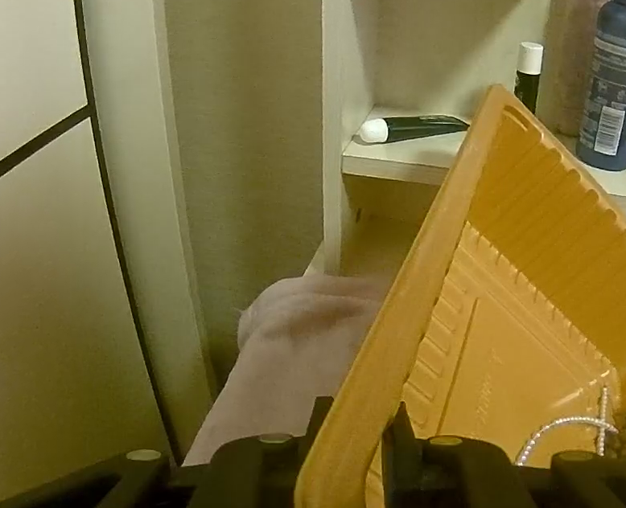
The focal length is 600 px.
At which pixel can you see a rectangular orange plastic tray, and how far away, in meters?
(547, 272), 0.317 meters

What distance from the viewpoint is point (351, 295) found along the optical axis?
38.3 centimetres

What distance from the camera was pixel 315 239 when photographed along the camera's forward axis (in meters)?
0.518

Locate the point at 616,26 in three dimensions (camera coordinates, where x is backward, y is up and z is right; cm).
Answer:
(-31.3, 14.1, 18.1)

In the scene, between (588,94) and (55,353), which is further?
(55,353)

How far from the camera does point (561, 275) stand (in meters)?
0.317

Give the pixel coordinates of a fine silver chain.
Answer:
(566, 419)

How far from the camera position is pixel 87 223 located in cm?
46.1

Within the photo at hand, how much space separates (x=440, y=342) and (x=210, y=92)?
0.295 meters

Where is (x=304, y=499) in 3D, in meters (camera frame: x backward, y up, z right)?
(-0.090, -0.039, -0.002)

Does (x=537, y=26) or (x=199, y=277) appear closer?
(x=537, y=26)

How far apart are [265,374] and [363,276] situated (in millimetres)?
124

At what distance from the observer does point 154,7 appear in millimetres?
392

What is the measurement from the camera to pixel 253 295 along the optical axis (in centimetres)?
57.4

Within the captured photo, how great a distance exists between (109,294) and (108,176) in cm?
10.3

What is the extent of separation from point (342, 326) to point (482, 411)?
12.2 cm

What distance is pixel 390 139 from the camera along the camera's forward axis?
0.379 metres

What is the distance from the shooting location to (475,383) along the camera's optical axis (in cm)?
26.2

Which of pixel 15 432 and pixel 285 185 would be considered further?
pixel 285 185
